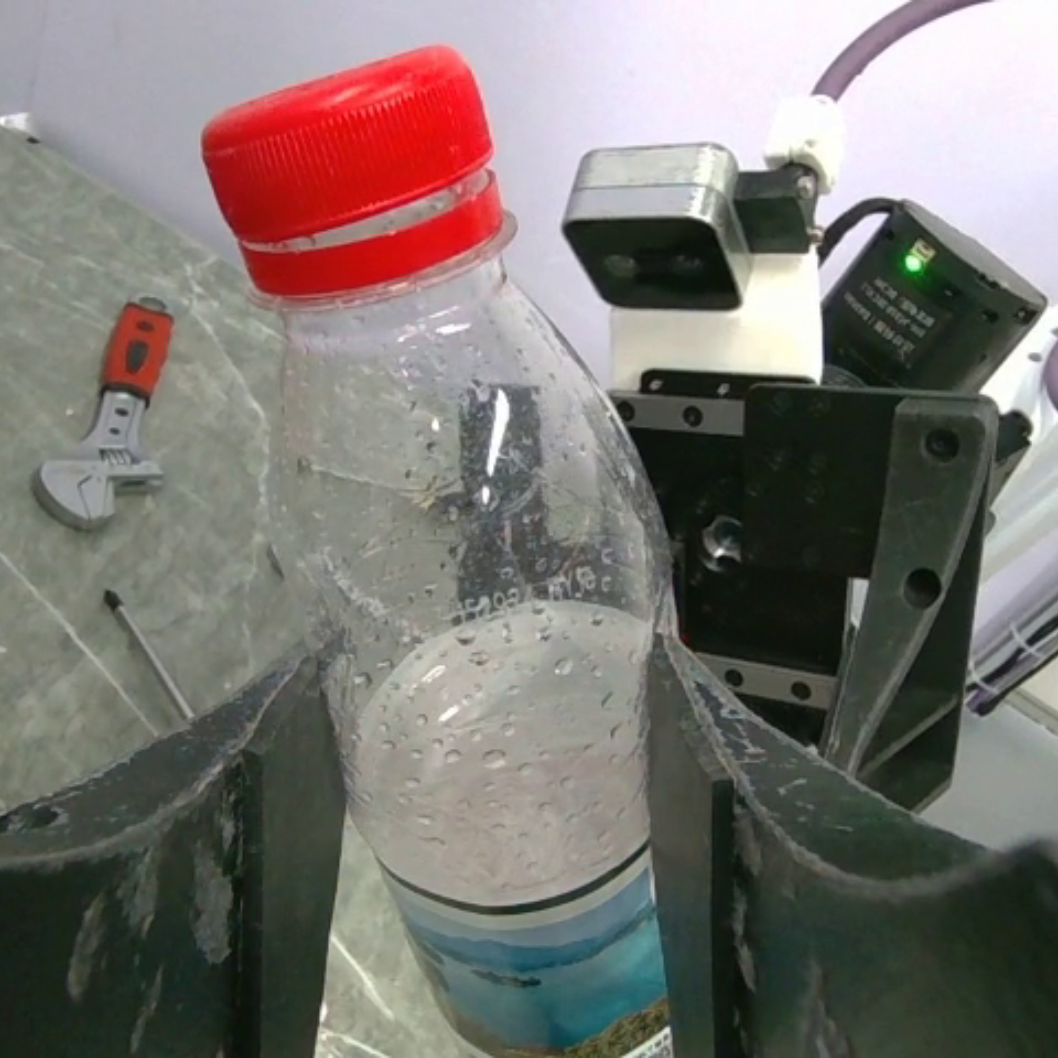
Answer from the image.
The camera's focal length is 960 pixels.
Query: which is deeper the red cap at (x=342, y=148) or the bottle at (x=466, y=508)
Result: the bottle
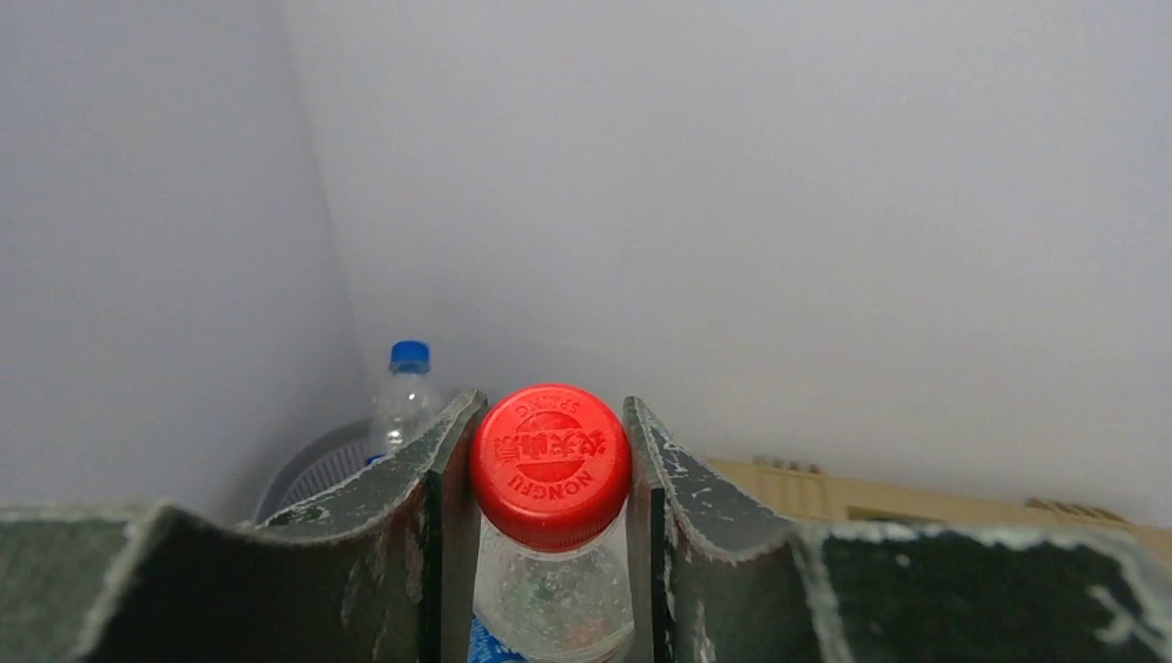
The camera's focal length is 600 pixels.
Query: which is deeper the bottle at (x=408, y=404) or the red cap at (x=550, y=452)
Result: the bottle
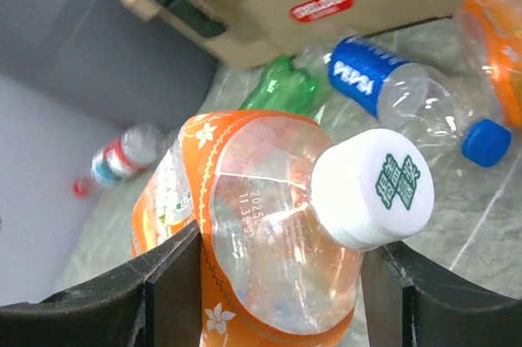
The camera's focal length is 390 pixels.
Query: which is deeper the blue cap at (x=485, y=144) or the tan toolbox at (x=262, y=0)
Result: the tan toolbox
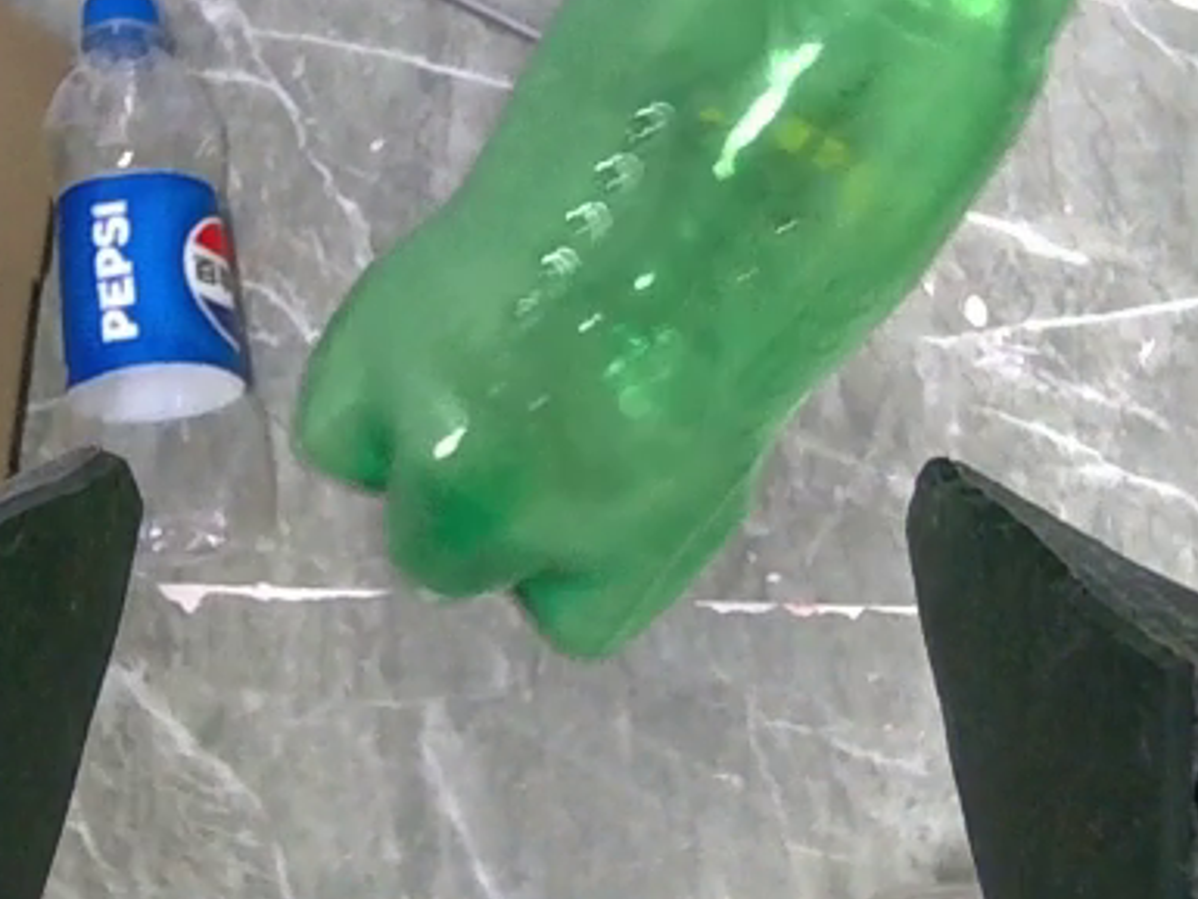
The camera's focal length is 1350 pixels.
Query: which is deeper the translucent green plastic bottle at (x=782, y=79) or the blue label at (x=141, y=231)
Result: the blue label
